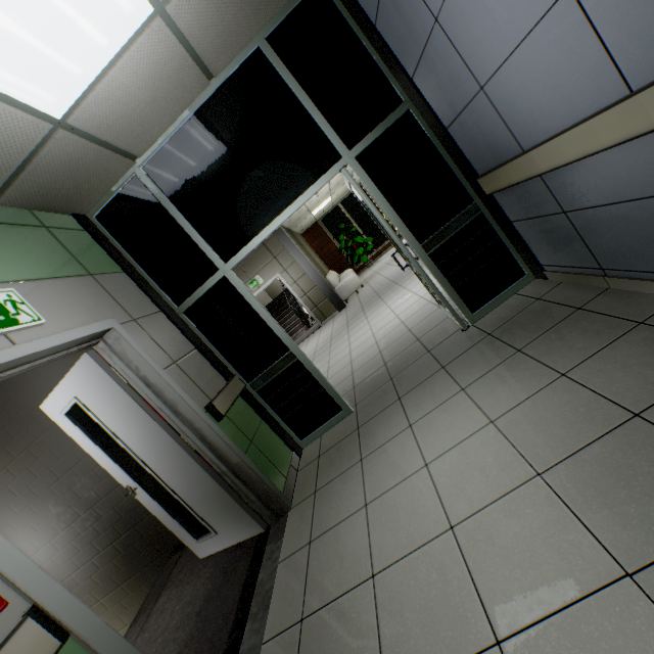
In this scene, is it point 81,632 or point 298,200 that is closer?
point 81,632

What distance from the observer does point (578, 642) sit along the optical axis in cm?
103

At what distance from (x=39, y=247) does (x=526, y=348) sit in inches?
147

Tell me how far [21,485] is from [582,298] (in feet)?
19.9

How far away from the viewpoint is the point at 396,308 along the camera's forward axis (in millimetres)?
5902

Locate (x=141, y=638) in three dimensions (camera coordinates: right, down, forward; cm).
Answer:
(-159, 267, 280)

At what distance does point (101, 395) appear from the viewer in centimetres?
267

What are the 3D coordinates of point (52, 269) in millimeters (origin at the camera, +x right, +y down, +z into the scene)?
(-2050, -431, 2443)

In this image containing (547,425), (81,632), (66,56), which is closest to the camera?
(81,632)

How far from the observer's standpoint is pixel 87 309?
97.1 inches

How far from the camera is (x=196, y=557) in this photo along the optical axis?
333 centimetres

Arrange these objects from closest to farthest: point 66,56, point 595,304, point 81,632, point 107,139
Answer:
point 81,632 < point 66,56 < point 595,304 < point 107,139

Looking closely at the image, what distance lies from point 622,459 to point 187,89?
381 cm

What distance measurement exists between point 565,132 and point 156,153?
3.24 m

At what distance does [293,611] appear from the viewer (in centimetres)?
191

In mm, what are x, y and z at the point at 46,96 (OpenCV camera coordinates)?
(-1727, -1419, 2014)

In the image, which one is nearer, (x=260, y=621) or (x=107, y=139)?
(x=260, y=621)

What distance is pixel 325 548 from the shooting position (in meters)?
2.15

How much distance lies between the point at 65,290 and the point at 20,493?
10.4ft

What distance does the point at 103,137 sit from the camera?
2584mm

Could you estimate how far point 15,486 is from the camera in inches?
152

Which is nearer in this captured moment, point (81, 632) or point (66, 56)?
point (81, 632)

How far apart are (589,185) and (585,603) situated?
2.00 m
